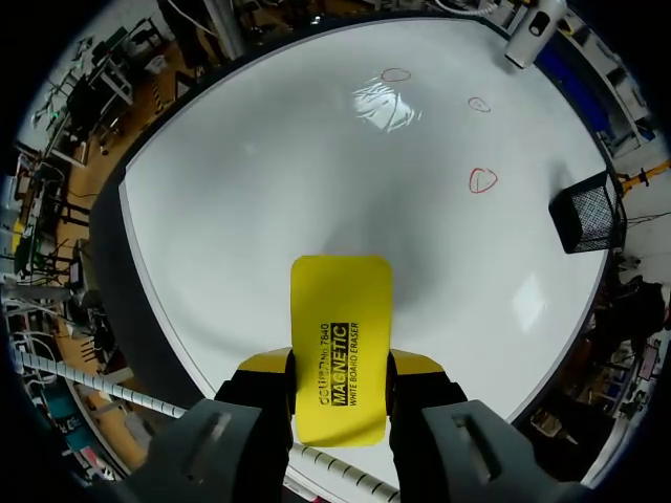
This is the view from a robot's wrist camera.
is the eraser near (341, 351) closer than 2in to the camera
no
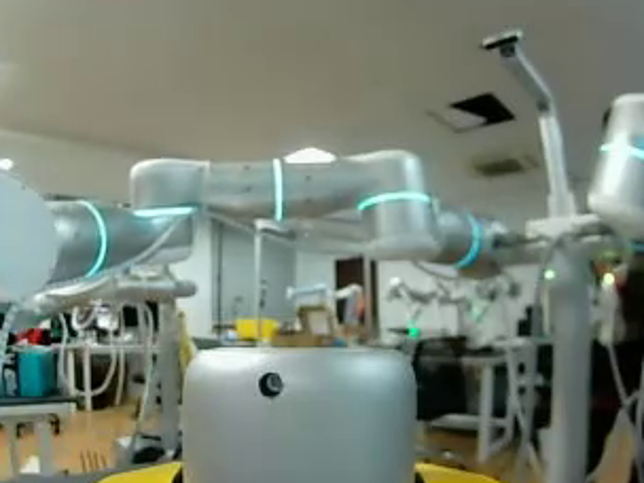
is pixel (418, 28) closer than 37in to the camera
no
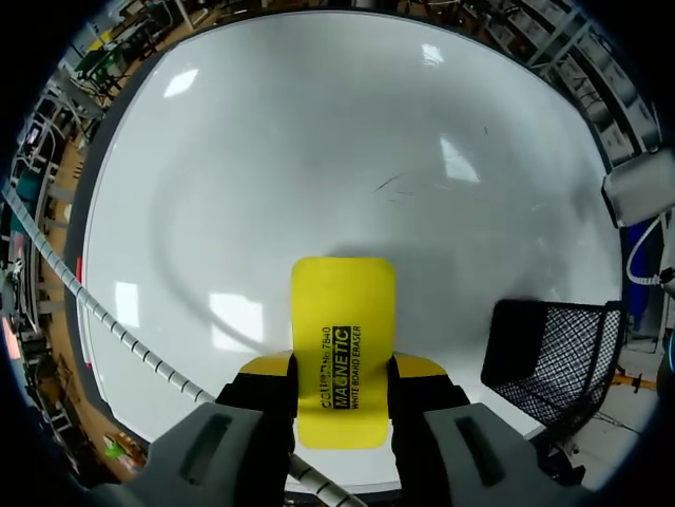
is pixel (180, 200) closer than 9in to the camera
yes
